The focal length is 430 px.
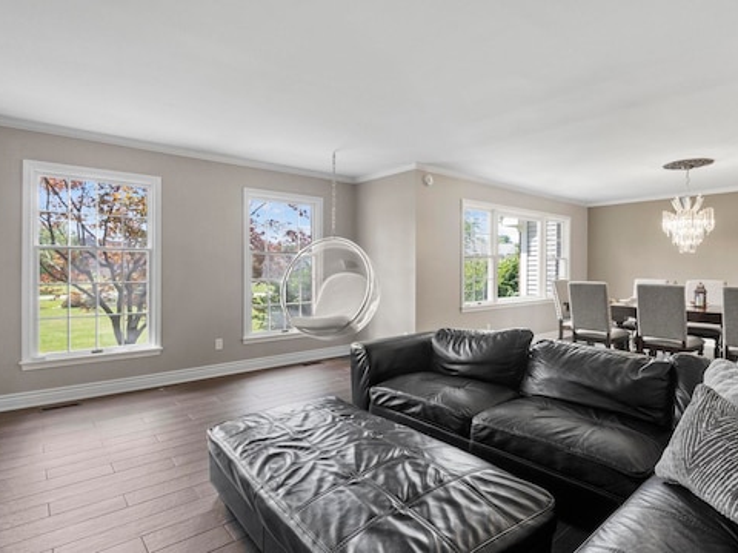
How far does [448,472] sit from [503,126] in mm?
3033

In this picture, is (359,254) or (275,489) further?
(359,254)

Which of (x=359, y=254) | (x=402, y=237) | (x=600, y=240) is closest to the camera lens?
(x=359, y=254)

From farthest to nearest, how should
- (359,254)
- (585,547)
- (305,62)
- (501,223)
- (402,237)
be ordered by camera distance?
1. (501,223)
2. (402,237)
3. (359,254)
4. (305,62)
5. (585,547)

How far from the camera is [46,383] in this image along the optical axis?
13.0ft

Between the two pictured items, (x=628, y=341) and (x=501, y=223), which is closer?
(x=628, y=341)

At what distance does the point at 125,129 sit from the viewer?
3.98 m

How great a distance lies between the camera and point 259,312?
5.21m

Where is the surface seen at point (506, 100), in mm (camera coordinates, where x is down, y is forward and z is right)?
(-1293, 3095, 1018)

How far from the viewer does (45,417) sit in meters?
3.60

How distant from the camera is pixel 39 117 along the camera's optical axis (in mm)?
3715

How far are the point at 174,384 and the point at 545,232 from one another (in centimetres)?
574

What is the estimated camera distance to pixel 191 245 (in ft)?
15.3

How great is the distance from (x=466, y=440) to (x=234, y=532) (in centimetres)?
122

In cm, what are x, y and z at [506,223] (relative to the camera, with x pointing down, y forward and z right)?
(-79, 627, 206)

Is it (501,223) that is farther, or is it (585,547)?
(501,223)

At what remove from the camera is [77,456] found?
2.84 metres

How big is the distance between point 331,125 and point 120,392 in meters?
3.17

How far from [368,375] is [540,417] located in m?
1.20

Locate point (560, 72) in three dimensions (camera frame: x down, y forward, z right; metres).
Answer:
(-1.28, 2.62, 1.21)

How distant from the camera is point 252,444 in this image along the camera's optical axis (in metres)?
1.94

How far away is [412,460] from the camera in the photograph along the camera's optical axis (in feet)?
5.55

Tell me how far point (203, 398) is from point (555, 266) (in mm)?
5777
